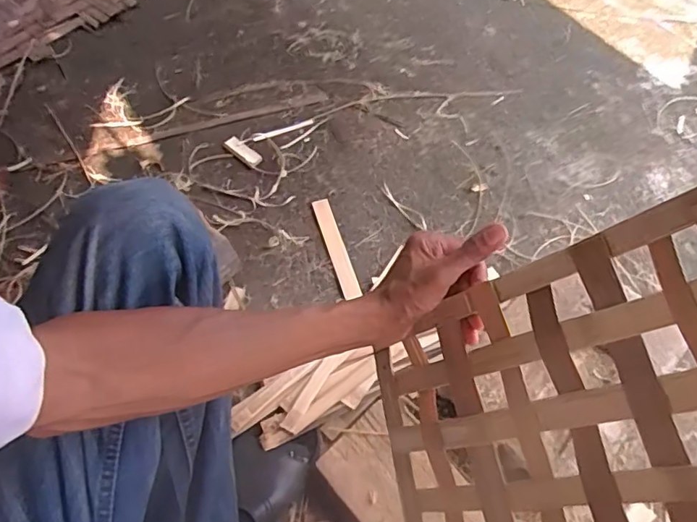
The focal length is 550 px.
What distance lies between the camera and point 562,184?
955 mm

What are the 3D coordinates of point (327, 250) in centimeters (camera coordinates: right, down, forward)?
(-3.4, -1.7, 87.9)

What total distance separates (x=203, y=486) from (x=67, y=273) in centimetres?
25.1

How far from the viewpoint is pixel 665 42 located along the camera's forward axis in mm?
1155

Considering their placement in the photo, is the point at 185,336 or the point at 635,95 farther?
the point at 635,95

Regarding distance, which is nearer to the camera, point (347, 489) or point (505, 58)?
point (347, 489)

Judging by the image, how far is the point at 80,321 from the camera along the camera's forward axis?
36.8 centimetres

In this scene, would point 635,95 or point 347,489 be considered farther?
point 635,95

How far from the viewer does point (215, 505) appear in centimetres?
53.6

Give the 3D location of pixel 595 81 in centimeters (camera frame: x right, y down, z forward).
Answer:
(49.2, -36.0, 109.3)

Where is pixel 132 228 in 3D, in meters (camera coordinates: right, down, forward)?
(-0.159, -0.024, 0.397)

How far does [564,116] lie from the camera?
3.392ft

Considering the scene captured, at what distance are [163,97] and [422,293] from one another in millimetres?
798

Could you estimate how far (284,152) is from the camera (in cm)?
97.3

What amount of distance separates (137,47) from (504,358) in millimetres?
944

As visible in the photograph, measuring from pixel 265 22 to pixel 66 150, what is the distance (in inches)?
18.92

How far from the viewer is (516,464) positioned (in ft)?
1.437

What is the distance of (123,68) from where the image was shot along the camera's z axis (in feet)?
3.305

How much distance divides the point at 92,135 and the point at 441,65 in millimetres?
682

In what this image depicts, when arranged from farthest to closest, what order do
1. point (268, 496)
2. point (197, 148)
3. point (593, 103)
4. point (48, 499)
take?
point (593, 103)
point (197, 148)
point (268, 496)
point (48, 499)

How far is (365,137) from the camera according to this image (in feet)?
3.264

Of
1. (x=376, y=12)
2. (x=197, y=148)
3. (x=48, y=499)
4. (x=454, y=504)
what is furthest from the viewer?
(x=376, y=12)

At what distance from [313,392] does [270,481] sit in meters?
0.122
